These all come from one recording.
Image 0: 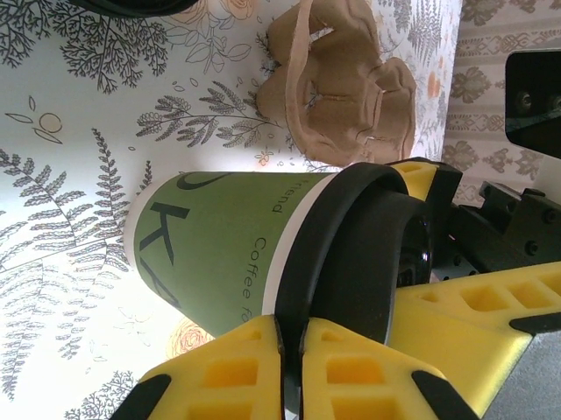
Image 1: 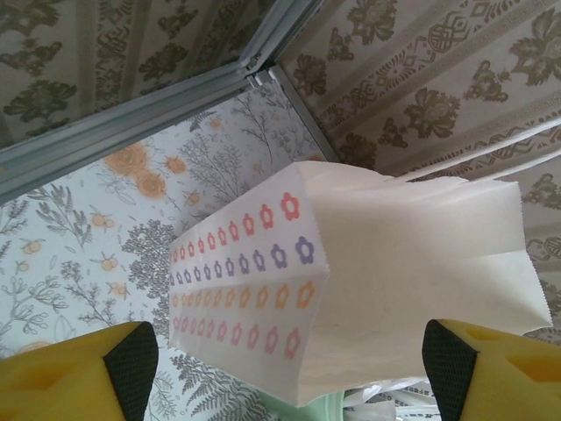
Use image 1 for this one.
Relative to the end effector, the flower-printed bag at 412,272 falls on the right.
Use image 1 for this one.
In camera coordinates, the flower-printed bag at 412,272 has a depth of 9 inches.
